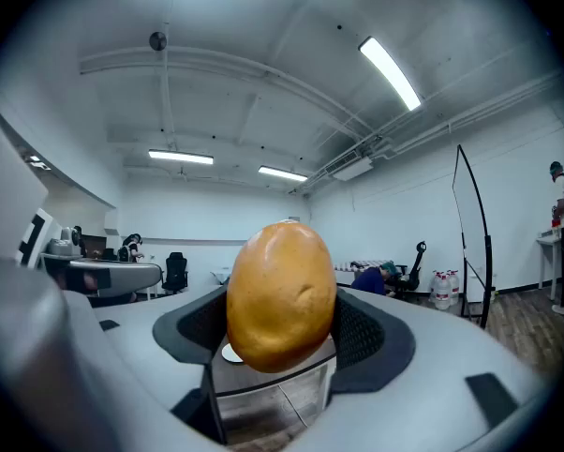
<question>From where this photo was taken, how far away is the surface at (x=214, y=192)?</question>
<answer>3.66 meters.</answer>
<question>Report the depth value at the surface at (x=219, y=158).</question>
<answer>3.06 meters.</answer>
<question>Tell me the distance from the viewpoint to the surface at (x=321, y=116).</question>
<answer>2.03 meters.</answer>
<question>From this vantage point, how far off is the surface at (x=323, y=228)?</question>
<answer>4.42 meters.</answer>
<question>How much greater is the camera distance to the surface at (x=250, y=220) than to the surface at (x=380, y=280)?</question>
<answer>2.40 meters.</answer>
